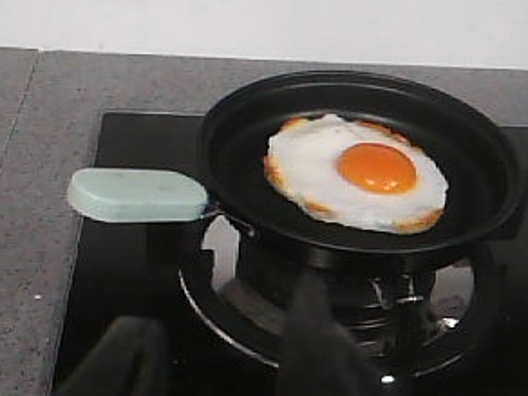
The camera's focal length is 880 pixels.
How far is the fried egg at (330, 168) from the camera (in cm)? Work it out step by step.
Real size ~ 9.3 cm
Endpoints: (267, 155), (445, 192)
Size in the image = sqrt((445 - 267)**2 + (192 - 155)**2) = 182 px
Depth = focal length * real size / size in the image = 880 * 9.3 / 182 = 45.0 cm
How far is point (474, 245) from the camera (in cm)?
39.9
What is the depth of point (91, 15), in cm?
69.4
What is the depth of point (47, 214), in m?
0.536
